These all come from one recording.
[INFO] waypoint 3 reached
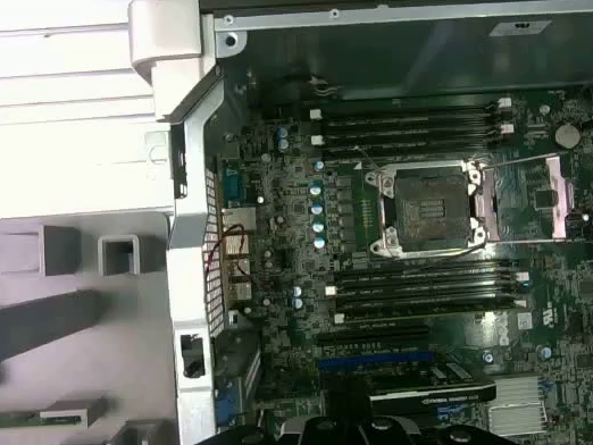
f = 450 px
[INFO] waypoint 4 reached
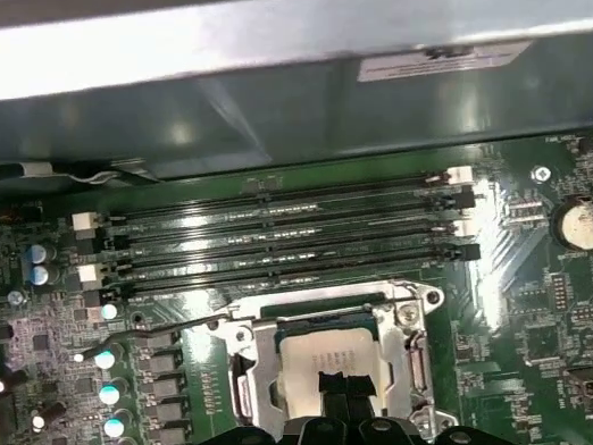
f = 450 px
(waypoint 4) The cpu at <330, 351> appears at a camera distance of 18.5 centimeters.
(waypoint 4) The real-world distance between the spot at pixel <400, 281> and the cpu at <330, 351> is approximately 4.1 centimeters.
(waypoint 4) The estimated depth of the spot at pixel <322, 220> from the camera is 19.1 centimeters.
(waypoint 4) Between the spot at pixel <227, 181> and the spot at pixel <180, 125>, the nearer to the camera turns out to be the spot at pixel <180, 125>.
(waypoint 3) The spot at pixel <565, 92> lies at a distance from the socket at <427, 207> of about 15.0 centimeters.
